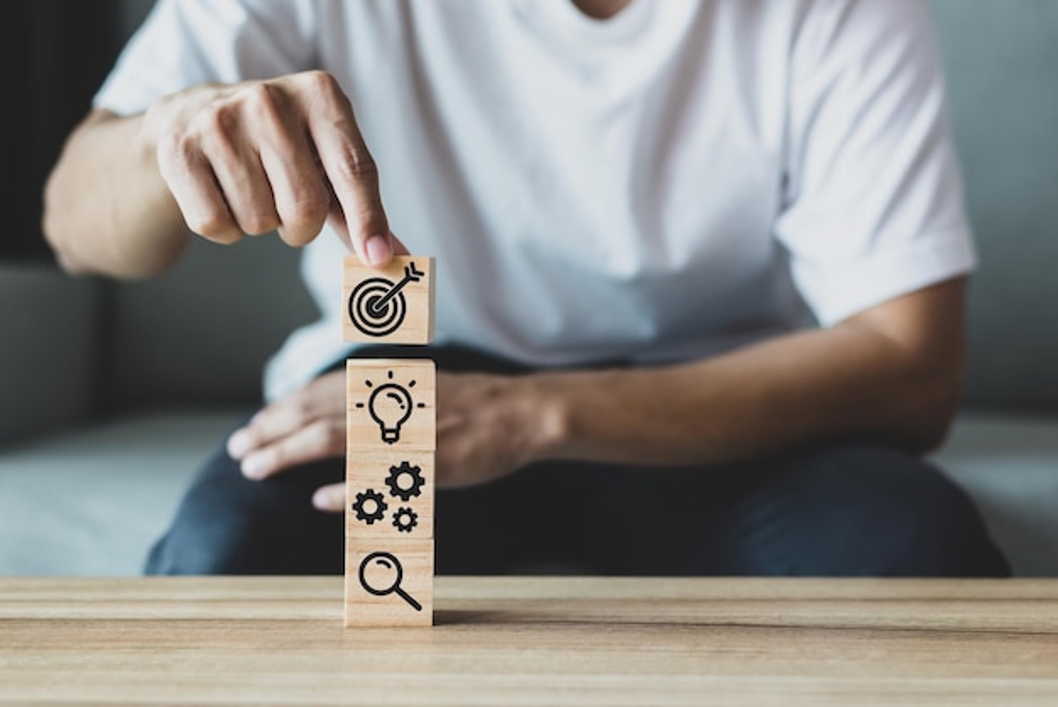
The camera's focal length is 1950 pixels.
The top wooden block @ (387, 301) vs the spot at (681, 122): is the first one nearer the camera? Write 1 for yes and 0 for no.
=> 1
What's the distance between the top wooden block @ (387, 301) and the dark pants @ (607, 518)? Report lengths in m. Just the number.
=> 0.374
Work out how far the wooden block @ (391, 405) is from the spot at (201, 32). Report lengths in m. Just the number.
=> 0.425
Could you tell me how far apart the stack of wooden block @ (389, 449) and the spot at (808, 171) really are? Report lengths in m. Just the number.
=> 0.468
